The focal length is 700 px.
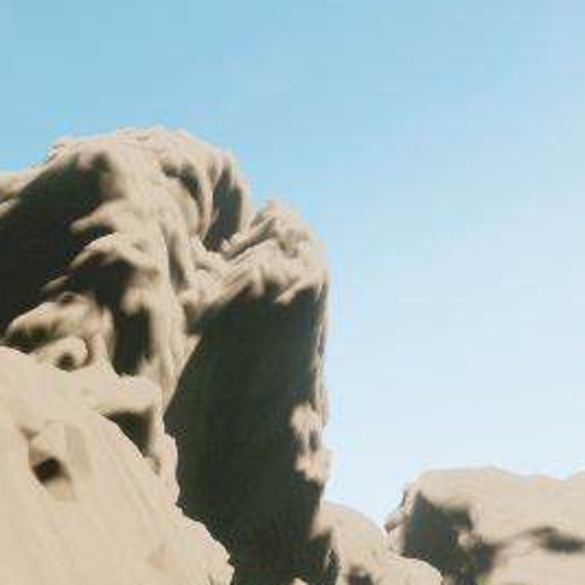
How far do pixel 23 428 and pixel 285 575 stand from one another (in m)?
34.3

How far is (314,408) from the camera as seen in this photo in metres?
49.5

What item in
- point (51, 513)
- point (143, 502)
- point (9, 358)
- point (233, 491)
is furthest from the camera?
point (233, 491)

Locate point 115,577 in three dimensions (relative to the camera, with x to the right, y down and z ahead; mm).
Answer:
(-3434, 5388, 13173)

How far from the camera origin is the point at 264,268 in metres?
40.6

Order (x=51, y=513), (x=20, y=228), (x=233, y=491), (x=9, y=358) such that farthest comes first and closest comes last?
(x=233, y=491) → (x=20, y=228) → (x=9, y=358) → (x=51, y=513)

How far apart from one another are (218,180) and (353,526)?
30.5 metres

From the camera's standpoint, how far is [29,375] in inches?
631

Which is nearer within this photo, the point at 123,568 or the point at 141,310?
the point at 123,568

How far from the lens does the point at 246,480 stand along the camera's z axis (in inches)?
1637

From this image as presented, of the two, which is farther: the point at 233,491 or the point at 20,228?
the point at 233,491

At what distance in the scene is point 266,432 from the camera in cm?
4304

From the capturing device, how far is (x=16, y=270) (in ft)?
96.8

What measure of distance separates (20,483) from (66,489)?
1163mm

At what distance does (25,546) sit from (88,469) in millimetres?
2817

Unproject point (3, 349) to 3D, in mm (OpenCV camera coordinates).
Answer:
(-7585, 1527, 17292)

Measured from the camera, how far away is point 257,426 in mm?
41913

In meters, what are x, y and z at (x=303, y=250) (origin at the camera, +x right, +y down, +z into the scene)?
(0.29, -2.61, 44.56)

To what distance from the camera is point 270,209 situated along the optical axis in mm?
48022

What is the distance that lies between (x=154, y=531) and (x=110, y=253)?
17.9m

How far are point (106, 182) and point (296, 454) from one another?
70.5ft

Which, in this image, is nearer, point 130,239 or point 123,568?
point 123,568

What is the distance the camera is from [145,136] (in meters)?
41.3
